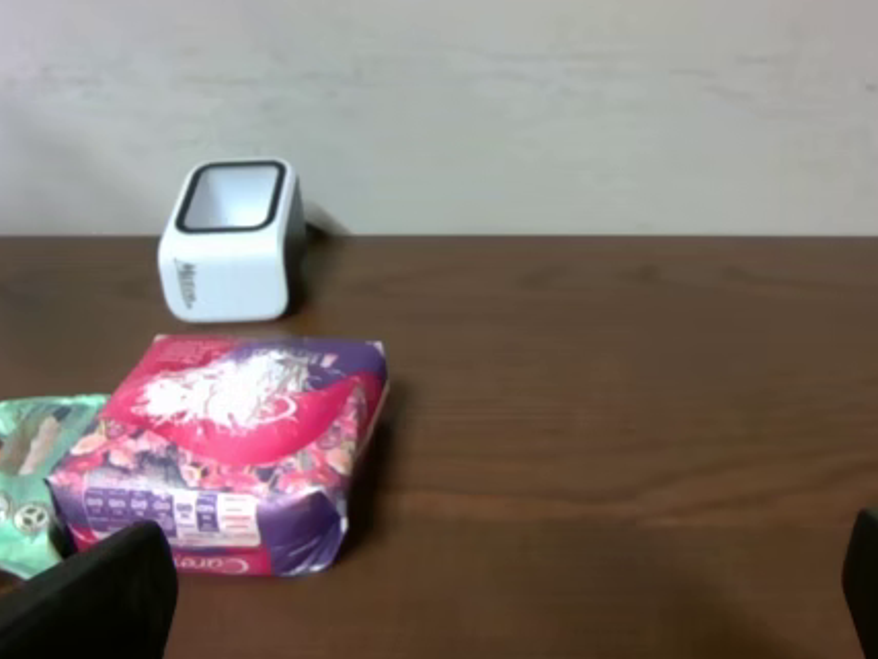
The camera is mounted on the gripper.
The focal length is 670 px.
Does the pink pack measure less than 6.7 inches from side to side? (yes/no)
yes
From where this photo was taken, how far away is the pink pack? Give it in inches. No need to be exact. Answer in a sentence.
Measured from the camera, the pink pack is 11 inches away.
